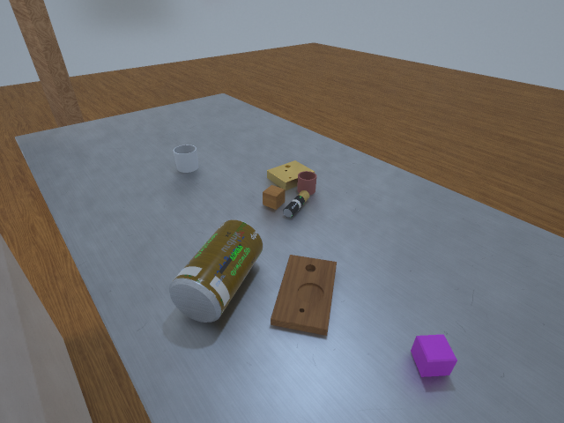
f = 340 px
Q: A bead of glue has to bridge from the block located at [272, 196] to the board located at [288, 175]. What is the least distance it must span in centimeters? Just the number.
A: 3.5
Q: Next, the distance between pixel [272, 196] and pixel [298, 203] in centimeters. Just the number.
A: 4.4
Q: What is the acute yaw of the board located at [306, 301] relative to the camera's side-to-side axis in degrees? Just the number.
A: 77
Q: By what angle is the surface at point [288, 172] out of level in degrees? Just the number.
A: 1
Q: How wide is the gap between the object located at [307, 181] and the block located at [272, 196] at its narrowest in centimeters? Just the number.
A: 4.1
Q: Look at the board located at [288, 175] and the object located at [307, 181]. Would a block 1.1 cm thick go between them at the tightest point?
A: no
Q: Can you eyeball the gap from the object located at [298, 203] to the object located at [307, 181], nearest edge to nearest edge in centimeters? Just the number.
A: 1.1
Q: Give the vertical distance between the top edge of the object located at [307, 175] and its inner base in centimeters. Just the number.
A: 2.8
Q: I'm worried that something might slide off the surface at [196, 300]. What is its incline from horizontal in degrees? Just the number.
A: 90
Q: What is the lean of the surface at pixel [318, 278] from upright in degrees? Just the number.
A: 90
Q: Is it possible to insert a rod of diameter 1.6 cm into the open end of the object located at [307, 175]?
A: yes
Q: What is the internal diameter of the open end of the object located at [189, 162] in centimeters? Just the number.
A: 4.1
